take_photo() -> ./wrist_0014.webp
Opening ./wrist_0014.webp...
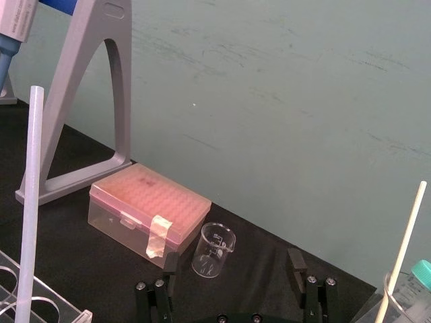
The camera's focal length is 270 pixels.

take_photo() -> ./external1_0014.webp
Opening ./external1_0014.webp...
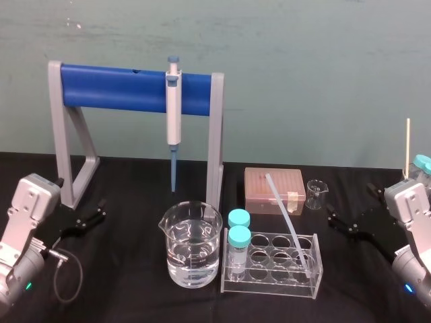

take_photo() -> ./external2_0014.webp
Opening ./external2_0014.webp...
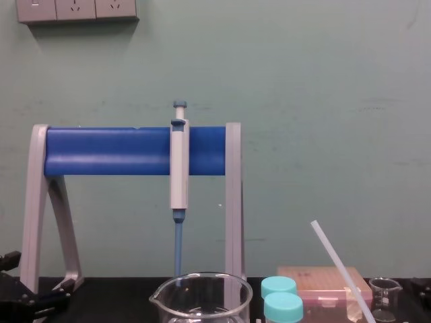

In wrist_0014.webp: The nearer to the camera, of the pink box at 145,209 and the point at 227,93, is the pink box at 145,209.
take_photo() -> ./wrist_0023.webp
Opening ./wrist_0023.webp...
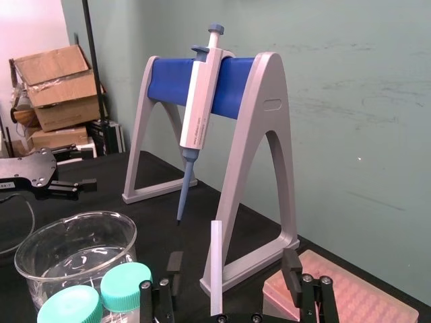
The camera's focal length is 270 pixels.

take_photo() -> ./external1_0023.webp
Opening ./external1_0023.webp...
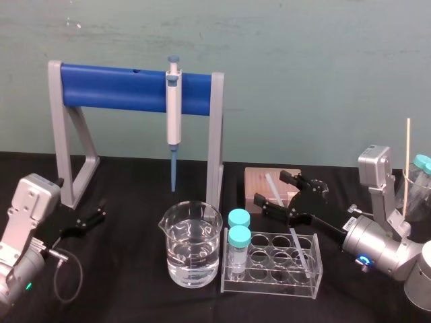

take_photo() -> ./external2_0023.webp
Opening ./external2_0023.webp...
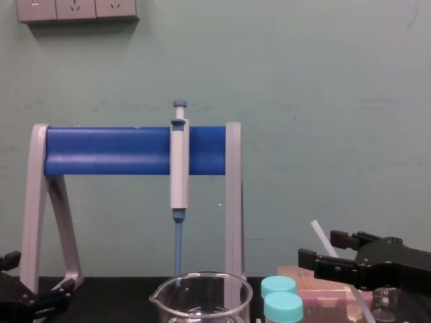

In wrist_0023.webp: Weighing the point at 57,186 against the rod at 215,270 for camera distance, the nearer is the rod at 215,270.
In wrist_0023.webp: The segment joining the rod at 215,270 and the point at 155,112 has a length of 126.1 cm.
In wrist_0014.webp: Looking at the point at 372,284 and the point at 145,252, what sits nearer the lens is the point at 145,252.
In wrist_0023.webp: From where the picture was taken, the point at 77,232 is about 26.1 cm away.
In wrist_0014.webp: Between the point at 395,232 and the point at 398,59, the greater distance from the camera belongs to the point at 395,232.
